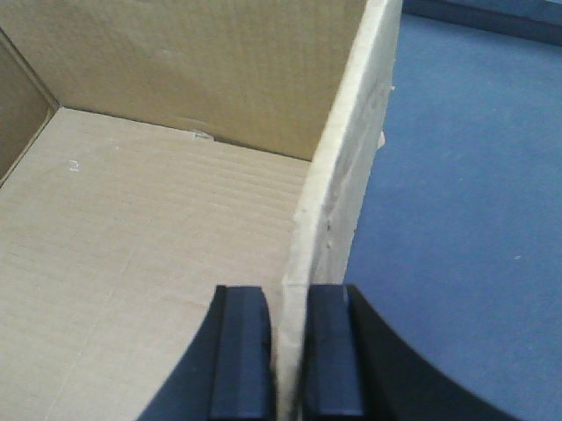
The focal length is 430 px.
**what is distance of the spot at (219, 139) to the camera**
14.3 inches

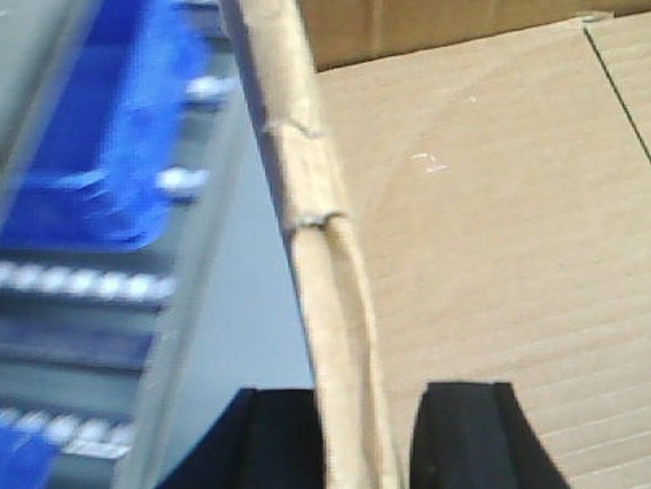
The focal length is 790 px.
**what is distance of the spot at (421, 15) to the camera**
12.7 inches

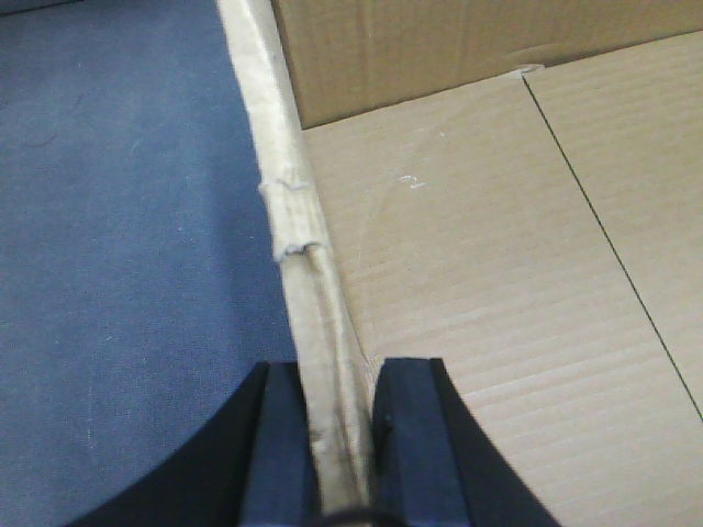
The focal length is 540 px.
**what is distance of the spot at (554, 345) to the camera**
10.7 inches

